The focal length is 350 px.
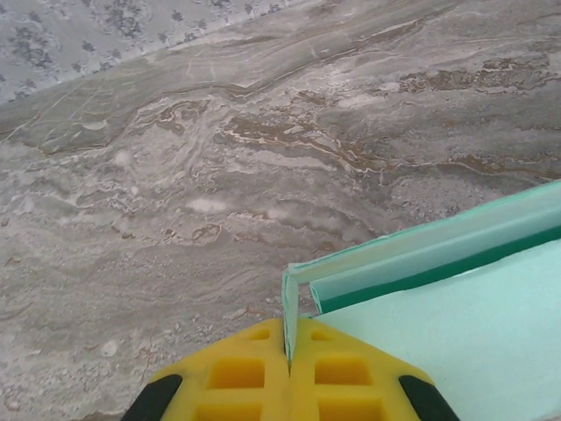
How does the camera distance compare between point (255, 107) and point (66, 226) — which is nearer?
point (66, 226)

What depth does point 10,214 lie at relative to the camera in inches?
11.78

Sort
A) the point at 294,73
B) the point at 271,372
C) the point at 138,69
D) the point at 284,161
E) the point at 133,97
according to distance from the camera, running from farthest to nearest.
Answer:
the point at 138,69, the point at 133,97, the point at 294,73, the point at 284,161, the point at 271,372

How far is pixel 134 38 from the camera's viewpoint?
1.396 feet

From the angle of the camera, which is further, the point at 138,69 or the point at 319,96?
the point at 138,69

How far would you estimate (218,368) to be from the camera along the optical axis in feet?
0.226

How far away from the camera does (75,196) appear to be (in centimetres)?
29.7

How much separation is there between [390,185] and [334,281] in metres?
0.156

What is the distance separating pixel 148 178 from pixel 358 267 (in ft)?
0.782

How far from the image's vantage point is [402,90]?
0.966 feet

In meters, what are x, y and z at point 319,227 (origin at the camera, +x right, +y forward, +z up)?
(0.024, 0.234, -0.011)

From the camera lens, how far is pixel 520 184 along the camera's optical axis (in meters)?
0.223

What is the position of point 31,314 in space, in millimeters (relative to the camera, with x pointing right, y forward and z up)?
(-178, 238, -72)

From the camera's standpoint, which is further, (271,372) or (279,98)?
(279,98)

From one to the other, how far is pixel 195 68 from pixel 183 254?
0.230m

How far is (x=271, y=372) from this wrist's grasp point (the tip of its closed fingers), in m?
0.029

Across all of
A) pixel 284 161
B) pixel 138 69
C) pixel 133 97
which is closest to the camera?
pixel 284 161

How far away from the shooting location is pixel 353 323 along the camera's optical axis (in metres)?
0.097

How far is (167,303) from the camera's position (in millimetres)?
224

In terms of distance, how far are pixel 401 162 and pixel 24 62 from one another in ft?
1.502

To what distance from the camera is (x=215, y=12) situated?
0.429 meters

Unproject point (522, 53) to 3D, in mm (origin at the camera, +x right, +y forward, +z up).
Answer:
(205, 293, 136)

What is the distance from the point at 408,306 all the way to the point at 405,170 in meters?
0.169

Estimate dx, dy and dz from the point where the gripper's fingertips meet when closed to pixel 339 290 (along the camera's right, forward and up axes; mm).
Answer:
(16, 14, 10)

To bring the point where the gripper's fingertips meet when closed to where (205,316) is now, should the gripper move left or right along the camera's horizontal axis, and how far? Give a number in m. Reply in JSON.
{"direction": "left", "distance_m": 0.051}

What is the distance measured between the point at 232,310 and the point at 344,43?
0.285 metres

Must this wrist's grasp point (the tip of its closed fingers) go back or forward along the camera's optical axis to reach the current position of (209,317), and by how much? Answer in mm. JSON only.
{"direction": "forward", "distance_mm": 120}
